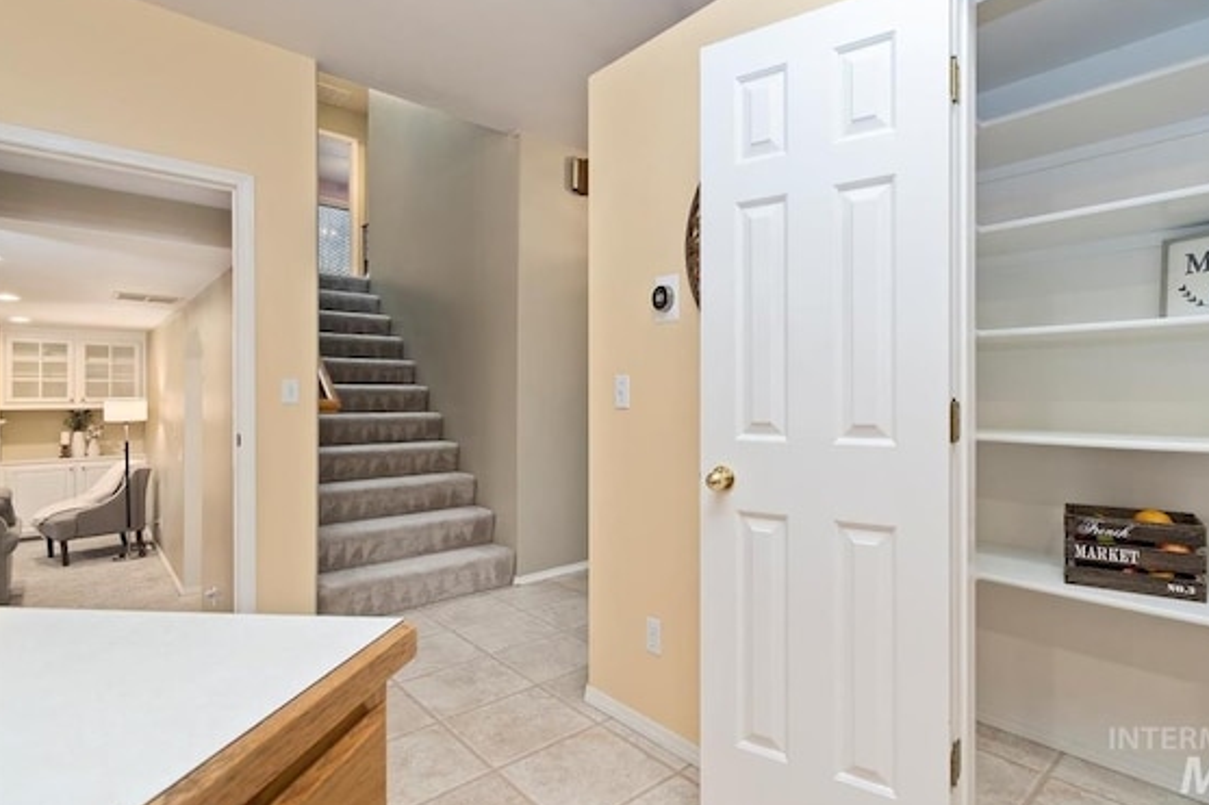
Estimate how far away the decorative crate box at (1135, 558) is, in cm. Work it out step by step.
Edges: (1063, 542), (1207, 557)
Physical size ≈ 40.3 cm
Size in the image = √((1207 - 1063)² + (557 - 542)²) = 145 px
Focal length ≈ 620 px
Distance from the camera = focal length · physical size / size in the image = 620 · 40.3 / 145 = 172.3 cm
